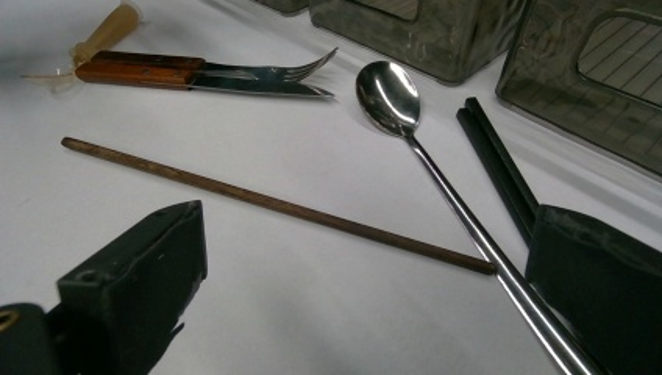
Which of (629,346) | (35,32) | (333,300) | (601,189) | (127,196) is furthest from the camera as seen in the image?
(35,32)

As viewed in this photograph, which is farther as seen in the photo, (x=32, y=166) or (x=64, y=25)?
(x=64, y=25)

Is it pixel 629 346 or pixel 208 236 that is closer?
pixel 629 346

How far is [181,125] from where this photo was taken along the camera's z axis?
0.218 m

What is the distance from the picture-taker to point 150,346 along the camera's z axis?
0.203 feet

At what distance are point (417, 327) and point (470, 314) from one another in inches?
0.81

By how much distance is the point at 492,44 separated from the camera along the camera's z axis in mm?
217

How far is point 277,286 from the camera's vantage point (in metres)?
0.141

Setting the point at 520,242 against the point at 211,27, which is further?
the point at 211,27

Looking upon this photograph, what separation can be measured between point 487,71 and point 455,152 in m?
0.082

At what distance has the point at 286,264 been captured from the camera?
0.483 ft

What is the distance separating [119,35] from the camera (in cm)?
30.3

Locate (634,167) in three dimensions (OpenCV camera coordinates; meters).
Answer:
(0.147, -0.009, 0.163)

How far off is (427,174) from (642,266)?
113 mm

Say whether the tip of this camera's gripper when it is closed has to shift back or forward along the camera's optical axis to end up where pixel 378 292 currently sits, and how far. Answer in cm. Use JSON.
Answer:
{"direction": "forward", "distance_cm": 2.3}

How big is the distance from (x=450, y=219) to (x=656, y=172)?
0.101 m

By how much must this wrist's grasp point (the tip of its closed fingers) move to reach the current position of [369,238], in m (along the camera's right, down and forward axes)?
(0.008, 0.016, 0.039)

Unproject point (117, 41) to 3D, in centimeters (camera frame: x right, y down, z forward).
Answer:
(-19.1, -13.1, 30.2)

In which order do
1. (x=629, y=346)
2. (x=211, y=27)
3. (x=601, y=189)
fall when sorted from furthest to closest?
(x=211, y=27), (x=601, y=189), (x=629, y=346)

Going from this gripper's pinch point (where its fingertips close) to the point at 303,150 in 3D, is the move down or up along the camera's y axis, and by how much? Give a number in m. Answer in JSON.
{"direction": "up", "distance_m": 0.027}

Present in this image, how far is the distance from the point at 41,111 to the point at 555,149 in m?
0.337

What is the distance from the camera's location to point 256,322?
132 mm

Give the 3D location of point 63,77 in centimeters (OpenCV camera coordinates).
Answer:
(-21.0, -8.6, 26.4)

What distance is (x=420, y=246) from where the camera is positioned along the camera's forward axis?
14.5 cm

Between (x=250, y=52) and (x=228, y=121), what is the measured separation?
0.085 m

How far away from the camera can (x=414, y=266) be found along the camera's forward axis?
0.141 m

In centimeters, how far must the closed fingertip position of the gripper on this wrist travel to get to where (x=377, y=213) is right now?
5.0
